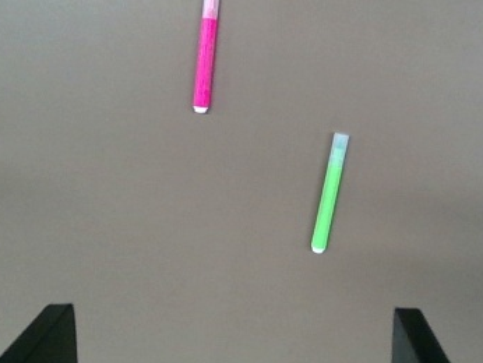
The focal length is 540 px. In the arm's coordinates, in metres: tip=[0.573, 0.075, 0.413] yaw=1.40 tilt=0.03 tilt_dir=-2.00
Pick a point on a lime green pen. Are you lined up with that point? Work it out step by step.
Lime green pen: pixel (338, 144)
Where the gripper would land: (274, 138)
Error right in the picture ~ 0.068 m
Error up in the picture ~ -0.007 m
Picture right, in the arm's axes = (cos(yaw), sin(yaw)) = (cos(1.40), sin(1.40)) = (0.170, 0.985)
Picture up, in the arm's axes = (-sin(yaw), cos(yaw)) = (-0.985, 0.170)
Move = error right * picture right + error up * picture up = 0.068 * (0.170, 0.985) + (-0.007) * (-0.985, 0.170) = (0.018, 0.066) m
New position = tip + move = (0.573, 0.075) + (0.018, 0.066) = (0.591, 0.141) m
Distance to move = sqrt(0.018**2 + 0.066**2) = 0.068 m
Lined up (within 0.02 m)? 0.068 >= 0.02, so no
